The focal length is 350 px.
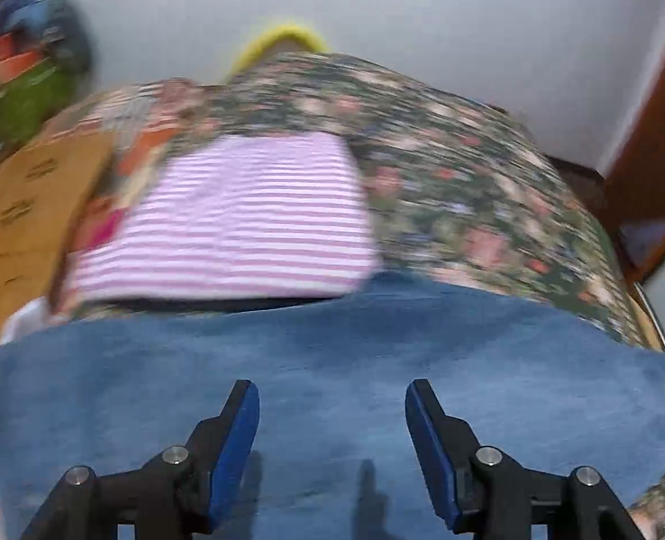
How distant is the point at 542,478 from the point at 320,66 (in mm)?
778

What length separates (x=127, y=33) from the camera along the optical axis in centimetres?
104.9

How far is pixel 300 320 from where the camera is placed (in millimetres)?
233

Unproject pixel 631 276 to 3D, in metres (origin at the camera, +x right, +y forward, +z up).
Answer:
(1.336, 1.138, 0.007)

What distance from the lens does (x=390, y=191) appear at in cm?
41.4

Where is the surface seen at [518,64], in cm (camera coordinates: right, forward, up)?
(93.5, 137.4, 107.4)

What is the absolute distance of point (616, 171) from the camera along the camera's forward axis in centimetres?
169.6

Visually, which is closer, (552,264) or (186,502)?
(186,502)

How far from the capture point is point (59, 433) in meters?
0.154

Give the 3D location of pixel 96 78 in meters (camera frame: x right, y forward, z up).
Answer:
(-1.074, 1.156, 0.915)

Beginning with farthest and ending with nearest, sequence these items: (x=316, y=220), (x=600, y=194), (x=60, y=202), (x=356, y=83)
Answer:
(x=600, y=194), (x=356, y=83), (x=60, y=202), (x=316, y=220)

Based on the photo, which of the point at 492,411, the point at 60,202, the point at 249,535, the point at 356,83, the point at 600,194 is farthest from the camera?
the point at 600,194

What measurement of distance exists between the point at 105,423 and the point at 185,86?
3.022ft

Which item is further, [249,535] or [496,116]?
[496,116]

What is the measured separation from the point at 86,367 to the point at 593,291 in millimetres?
581

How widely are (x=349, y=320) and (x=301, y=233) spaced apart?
12.7 centimetres

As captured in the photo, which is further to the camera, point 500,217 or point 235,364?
point 500,217

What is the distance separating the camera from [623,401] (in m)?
0.211

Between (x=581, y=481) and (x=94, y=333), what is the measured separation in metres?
0.265

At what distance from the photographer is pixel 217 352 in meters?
0.217

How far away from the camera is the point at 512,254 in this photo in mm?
396

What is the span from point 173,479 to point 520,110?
6.877 feet

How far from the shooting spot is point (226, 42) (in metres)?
1.214
